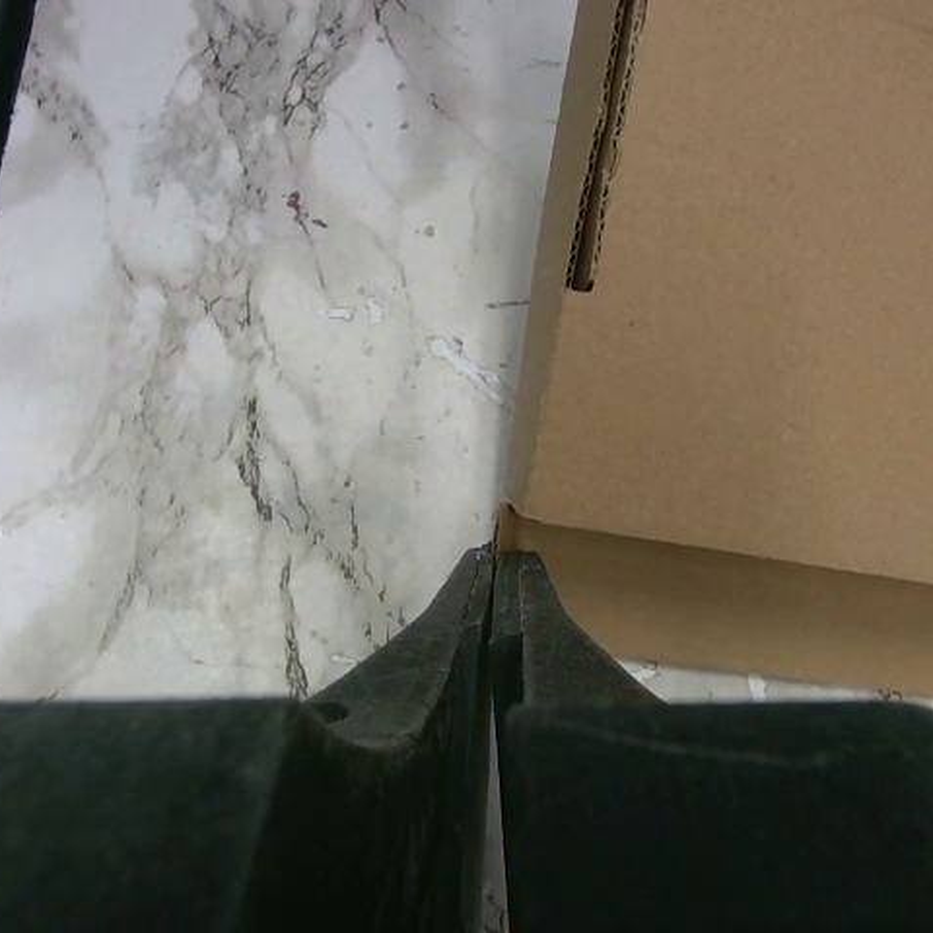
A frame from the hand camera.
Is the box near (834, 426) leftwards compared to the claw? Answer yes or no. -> No.
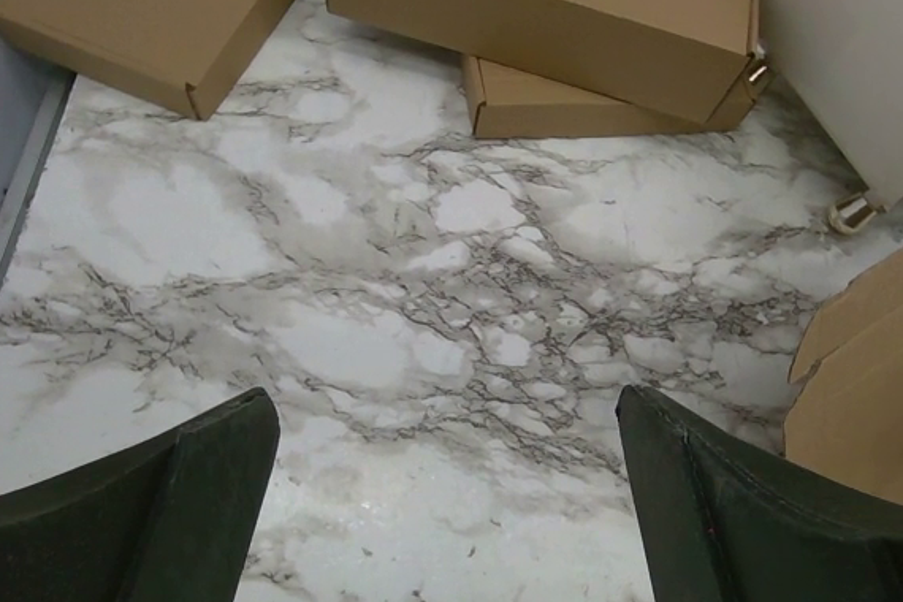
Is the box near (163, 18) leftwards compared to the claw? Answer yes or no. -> Yes.
